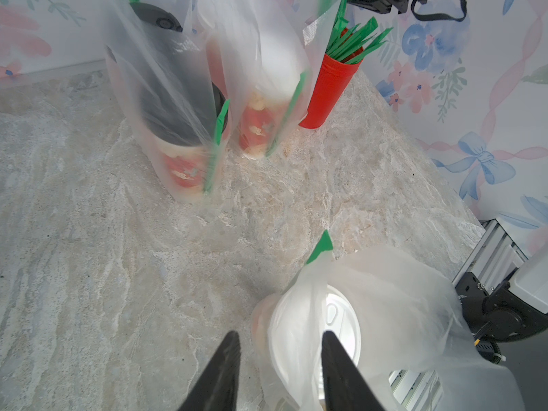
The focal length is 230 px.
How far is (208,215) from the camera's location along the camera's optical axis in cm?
39.2

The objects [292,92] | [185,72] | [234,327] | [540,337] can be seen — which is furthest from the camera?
[540,337]

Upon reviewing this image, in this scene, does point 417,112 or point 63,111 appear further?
point 417,112

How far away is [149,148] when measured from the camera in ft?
0.921

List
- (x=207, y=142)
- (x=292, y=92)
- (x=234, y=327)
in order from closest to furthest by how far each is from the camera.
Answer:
(x=207, y=142), (x=292, y=92), (x=234, y=327)

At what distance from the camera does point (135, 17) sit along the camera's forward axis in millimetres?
153

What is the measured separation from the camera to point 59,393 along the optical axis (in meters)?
0.273

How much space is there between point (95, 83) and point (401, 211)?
646 mm

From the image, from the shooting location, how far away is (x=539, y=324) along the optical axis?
0.326m

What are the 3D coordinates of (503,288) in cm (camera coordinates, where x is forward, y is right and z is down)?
(36.4, 38.5, 13.0)

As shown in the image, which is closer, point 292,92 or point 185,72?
point 185,72

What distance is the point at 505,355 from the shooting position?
0.454 metres

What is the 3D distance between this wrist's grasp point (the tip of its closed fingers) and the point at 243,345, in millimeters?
286

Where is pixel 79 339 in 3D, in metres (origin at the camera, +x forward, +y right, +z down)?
(0.294, -0.239, 0.156)

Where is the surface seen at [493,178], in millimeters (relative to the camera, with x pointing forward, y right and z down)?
(563, 563, -63)

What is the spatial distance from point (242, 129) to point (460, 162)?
60.3 centimetres

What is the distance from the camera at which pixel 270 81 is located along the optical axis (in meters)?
0.281

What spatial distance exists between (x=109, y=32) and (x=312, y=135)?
407 mm

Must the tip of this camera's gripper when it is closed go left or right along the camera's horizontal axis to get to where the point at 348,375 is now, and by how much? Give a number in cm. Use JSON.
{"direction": "right", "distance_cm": 1.8}

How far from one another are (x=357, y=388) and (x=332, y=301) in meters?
0.153

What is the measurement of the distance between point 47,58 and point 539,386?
1.107 meters

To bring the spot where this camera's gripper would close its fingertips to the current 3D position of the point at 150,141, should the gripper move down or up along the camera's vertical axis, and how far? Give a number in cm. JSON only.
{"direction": "up", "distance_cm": 11.7}

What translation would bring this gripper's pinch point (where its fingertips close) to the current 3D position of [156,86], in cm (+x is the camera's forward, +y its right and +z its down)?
(9.8, -9.9, -14.2)

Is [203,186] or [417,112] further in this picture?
[417,112]

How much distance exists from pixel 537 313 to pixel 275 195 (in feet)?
1.462

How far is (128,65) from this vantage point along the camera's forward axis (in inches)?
7.43

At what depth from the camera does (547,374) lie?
0.465 meters
